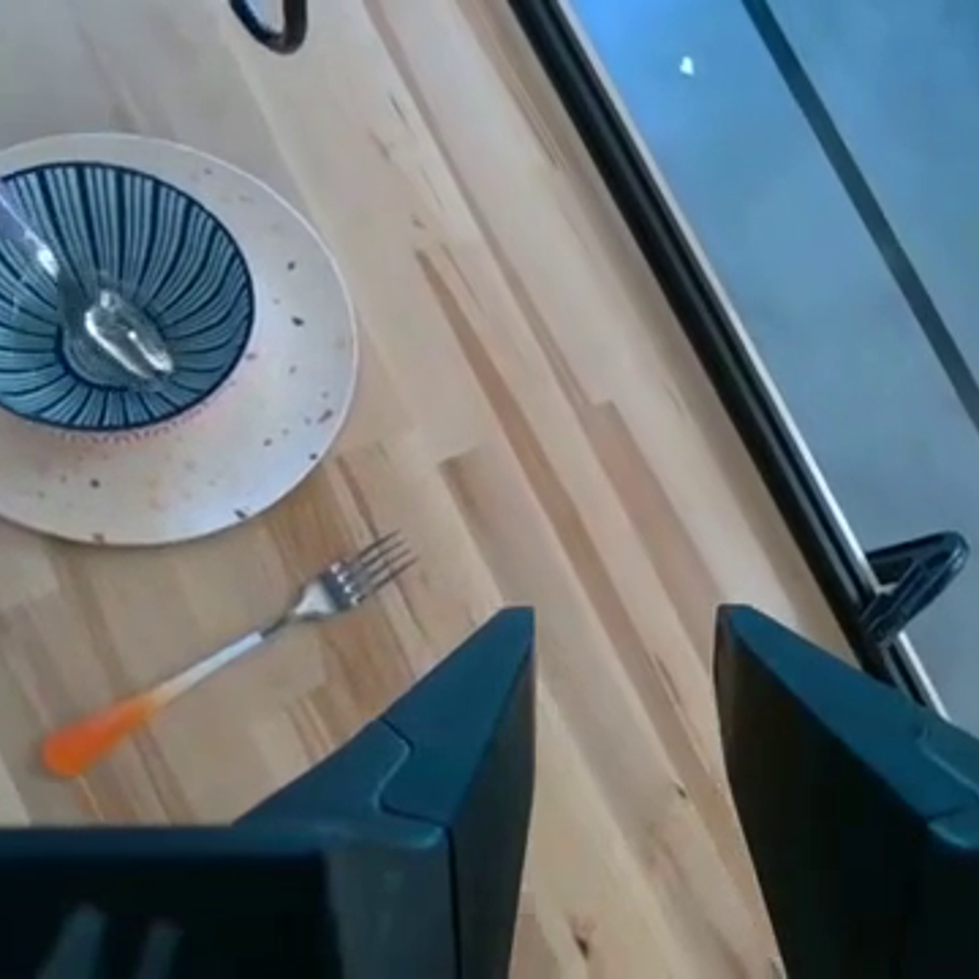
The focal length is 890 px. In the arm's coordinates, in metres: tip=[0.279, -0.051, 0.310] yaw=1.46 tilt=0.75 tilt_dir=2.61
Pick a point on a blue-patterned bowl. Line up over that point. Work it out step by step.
Blue-patterned bowl: at (145, 246)
Going straight down, the gripper lands at: (316, 741)
Gap right in the image ~ -0.099 m
Gap up in the image ~ 0.210 m
Image right, in the arm's axes = (cos(yaw), sin(yaw)) = (cos(1.46), sin(1.46)) = (0.111, 0.994)
Image up, in the arm's axes = (-sin(yaw), cos(yaw)) = (-0.994, 0.111)
Move = gap right * image right + gap up * image up = -0.099 * (0.111, 0.994) + 0.210 * (-0.994, 0.111) = (-0.220, -0.075) m
Goal = tip + move = (0.279, -0.051) + (-0.220, -0.075) = (0.059, -0.126) m
Length of the move = sqrt((-0.220)**2 + (-0.075)**2) = 0.232 m
Lined up already (within 0.02 m)? 0.232 >= 0.02, so no
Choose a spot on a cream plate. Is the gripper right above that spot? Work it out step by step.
Cream plate: at (164, 485)
Going straight down, the gripper lands at: (316, 741)
Gap right in the image ~ -0.079 m
Gap up in the image ~ 0.111 m
Image right, in the arm's axes = (cos(yaw), sin(yaw)) = (cos(1.46), sin(1.46)) = (0.111, 0.994)
Image up, in the arm's axes = (-sin(yaw), cos(yaw)) = (-0.994, 0.111)
Move = gap right * image right + gap up * image up = -0.079 * (0.111, 0.994) + 0.111 * (-0.994, 0.111) = (-0.119, -0.066) m
Goal = tip + move = (0.279, -0.051) + (-0.119, -0.066) = (0.160, -0.117) m
Length of the move = sqrt((-0.119)**2 + (-0.066)**2) = 0.136 m
Lined up (within 0.02 m)? 0.136 >= 0.02, so no
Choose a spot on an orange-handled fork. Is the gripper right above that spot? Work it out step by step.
Orange-handled fork: at (338, 588)
Going straight down, the gripper lands at: (316, 741)
Gap right in the image ~ 0.005 m
Gap up in the image ~ 0.071 m
Image right, in the arm's axes = (cos(yaw), sin(yaw)) = (cos(1.46), sin(1.46)) = (0.111, 0.994)
Image up, in the arm's axes = (-sin(yaw), cos(yaw)) = (-0.994, 0.111)
Move = gap right * image right + gap up * image up = 0.005 * (0.111, 0.994) + 0.071 * (-0.994, 0.111) = (-0.070, 0.013) m
Goal = tip + move = (0.279, -0.051) + (-0.070, 0.013) = (0.209, -0.038) m
Length of the move = sqrt((-0.070)**2 + 0.013**2) = 0.071 m
Lined up (within 0.02 m)? 0.071 >= 0.02, so no
